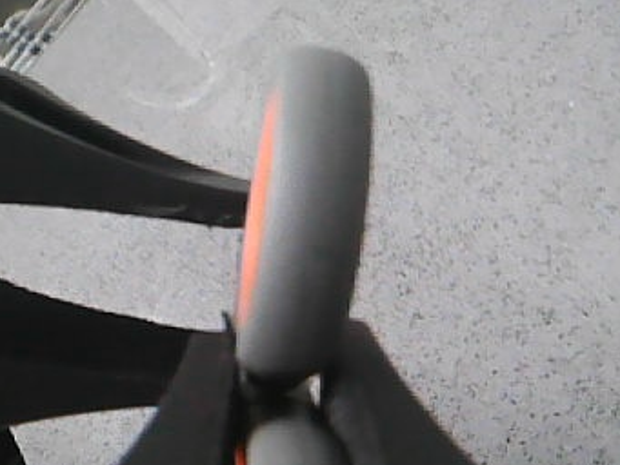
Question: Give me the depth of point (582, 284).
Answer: 42.0 cm

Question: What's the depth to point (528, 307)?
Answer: 43.2 cm

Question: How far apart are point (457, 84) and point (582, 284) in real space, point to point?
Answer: 19.1 cm

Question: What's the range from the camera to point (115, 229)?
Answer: 75.0 cm

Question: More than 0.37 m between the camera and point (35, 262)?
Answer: Yes

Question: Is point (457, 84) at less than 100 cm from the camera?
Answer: Yes

